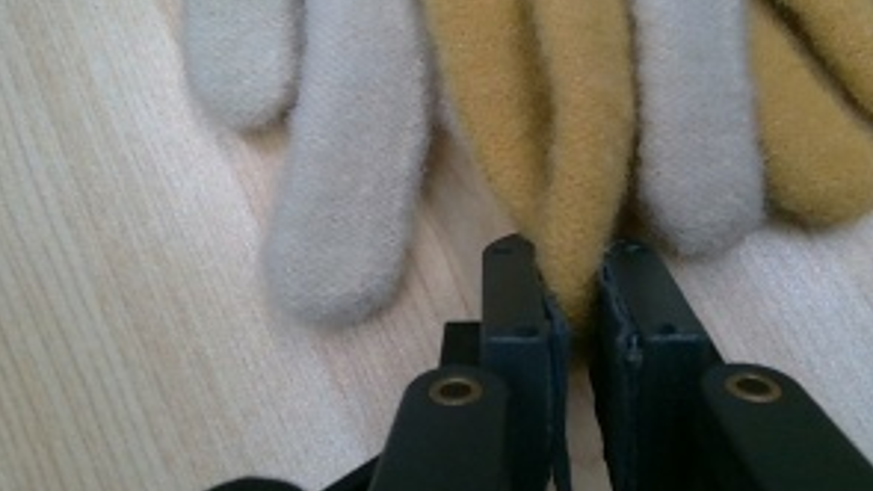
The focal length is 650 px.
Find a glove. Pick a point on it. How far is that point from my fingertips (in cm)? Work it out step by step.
Where the fingertips would meet: pixel (558, 276), depth ≈ 11.2 cm
Glove: pixel (545, 122), depth ≈ 9.4 cm
Forward = object depth − fingertip depth = 9.4 − 11.2 = -1.8 cm
Right of the fingertips ≈ -0.3 cm
Down from the fingertips ≈ -2.4 cm
Distance = √(forward² + right² + down²) = √((-1.8)² + (-0.3)² + (-2.4)²) = 3.0 cm
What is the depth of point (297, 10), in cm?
11.9
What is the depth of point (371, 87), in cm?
11.1
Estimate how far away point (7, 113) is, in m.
0.123
